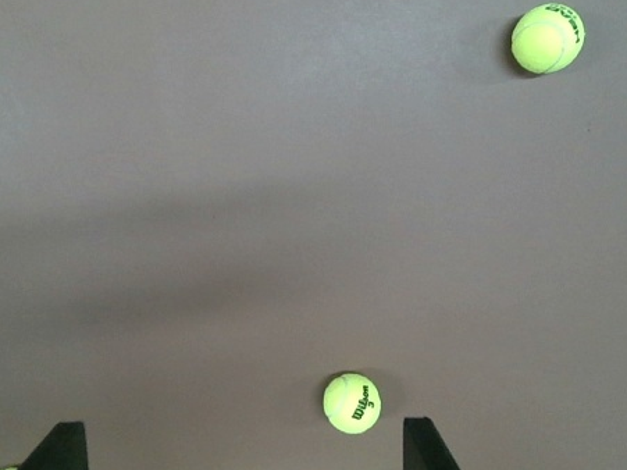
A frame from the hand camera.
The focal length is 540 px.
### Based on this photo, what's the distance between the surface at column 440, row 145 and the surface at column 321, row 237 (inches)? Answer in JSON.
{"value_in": 6.6}

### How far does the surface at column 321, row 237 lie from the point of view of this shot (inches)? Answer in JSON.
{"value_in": 24.7}

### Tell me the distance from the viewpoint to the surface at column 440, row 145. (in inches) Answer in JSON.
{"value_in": 23.8}

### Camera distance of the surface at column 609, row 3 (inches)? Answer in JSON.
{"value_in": 22.5}

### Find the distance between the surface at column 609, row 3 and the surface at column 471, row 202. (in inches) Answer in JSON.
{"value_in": 9.7}

